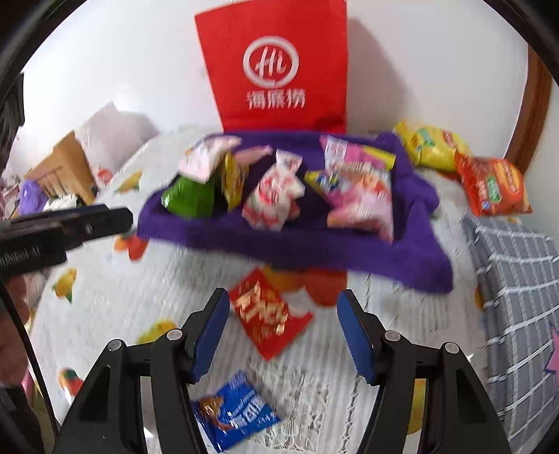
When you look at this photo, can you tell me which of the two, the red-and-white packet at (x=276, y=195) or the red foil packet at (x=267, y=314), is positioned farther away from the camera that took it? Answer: red-and-white packet
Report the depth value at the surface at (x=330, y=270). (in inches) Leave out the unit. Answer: 8.0
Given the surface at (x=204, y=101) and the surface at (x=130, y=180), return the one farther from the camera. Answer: surface at (x=204, y=101)
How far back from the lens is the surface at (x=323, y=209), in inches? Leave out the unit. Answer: 9.6
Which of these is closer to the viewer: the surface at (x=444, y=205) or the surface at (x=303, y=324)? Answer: surface at (x=303, y=324)
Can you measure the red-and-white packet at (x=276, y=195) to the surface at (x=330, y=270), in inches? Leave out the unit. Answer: 3.7
